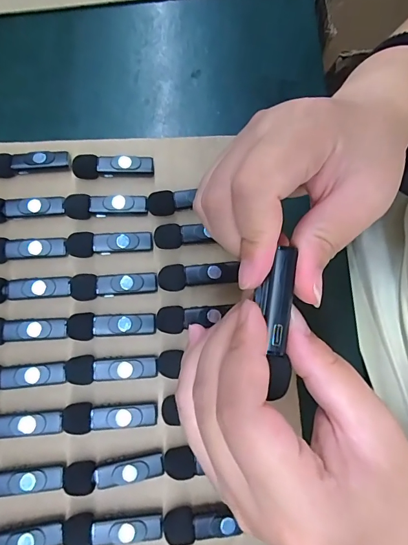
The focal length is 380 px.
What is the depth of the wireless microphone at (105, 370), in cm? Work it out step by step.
Edge pixels: (65, 372), (156, 362)
Physical size parallel to the image plane ~ 6.7 cm
Size in pixels = sqrt((156 - 65)**2 + (372 - 362)**2) = 92 px
Distance = focal length * physical size / size in pixels = 380 * 6.7 / 92 = 27.7 cm
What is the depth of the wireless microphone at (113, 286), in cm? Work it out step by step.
Edge pixels: (70, 288), (157, 286)
Physical size parallel to the image plane ~ 6.6 cm
Size in pixels = sqrt((157 - 70)**2 + (288 - 286)**2) = 87 px
Distance = focal length * physical size / size in pixels = 380 * 6.6 / 87 = 28.8 cm
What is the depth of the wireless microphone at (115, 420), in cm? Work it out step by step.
Edge pixels: (61, 420), (157, 411)
Physical size parallel to the image plane ~ 6.8 cm
Size in pixels = sqrt((157 - 61)**2 + (420 - 411)**2) = 96 px
Distance = focal length * physical size / size in pixels = 380 * 6.8 / 96 = 26.9 cm
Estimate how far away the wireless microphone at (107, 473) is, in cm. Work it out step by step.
Edge pixels: (62, 482), (163, 467)
Physical size parallel to the image plane ~ 7.0 cm
Size in pixels = sqrt((163 - 62)**2 + (482 - 467)**2) = 102 px
Distance = focal length * physical size / size in pixels = 380 * 7.0 / 102 = 26.1 cm
